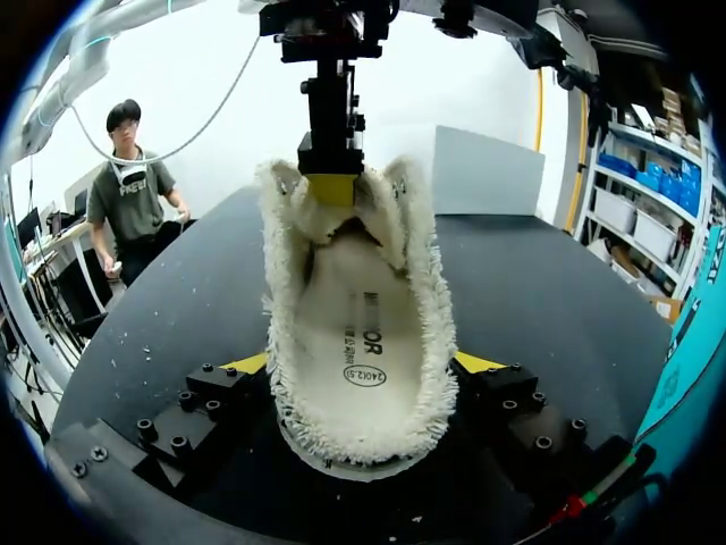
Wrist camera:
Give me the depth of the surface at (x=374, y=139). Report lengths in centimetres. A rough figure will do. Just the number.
52

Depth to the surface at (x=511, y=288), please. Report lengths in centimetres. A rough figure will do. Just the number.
19

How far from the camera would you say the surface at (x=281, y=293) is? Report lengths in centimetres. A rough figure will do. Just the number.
9

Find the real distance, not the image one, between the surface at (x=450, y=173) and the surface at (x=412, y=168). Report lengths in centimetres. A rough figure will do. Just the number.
27

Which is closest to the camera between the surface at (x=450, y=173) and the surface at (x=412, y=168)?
surface at (x=412, y=168)

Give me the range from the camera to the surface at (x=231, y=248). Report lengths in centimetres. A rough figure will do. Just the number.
25

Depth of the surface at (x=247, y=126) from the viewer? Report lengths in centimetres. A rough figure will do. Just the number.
119

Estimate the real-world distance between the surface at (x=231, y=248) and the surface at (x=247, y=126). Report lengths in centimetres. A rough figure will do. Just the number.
142

